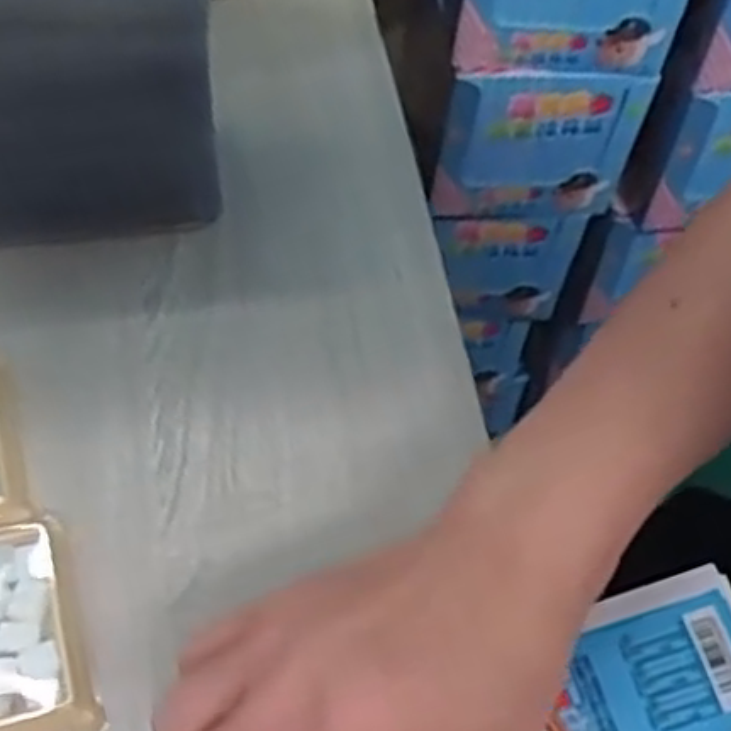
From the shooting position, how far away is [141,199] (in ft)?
1.46

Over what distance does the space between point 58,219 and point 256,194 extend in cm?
8.8

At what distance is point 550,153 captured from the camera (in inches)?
31.59

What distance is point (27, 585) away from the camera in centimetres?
35.8

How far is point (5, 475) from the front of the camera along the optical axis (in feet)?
1.26

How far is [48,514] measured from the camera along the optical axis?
378 millimetres

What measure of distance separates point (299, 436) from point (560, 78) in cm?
43.8

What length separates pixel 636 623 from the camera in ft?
1.15

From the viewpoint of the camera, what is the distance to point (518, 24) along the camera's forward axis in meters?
0.72

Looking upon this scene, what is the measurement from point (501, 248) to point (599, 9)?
0.22m

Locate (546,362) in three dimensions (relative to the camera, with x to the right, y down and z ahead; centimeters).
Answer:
(17.4, -0.2, 102.6)

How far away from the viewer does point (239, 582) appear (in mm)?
373

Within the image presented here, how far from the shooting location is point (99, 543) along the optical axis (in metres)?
0.38

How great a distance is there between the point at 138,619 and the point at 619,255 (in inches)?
24.42

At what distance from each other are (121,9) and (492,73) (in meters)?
0.41

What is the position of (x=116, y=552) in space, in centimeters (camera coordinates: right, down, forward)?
(-8.9, 6.7, 37.3)

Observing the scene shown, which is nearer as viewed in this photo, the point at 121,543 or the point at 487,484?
the point at 487,484

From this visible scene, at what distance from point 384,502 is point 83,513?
109 millimetres

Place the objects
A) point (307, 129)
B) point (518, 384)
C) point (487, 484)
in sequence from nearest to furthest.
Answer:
point (487, 484) → point (307, 129) → point (518, 384)

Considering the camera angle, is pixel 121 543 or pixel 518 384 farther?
pixel 518 384

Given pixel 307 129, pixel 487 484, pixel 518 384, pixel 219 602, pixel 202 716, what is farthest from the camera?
pixel 518 384

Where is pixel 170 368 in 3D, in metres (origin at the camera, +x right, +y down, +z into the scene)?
(-0.078, 0.002, 0.426)

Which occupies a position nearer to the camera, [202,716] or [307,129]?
[202,716]
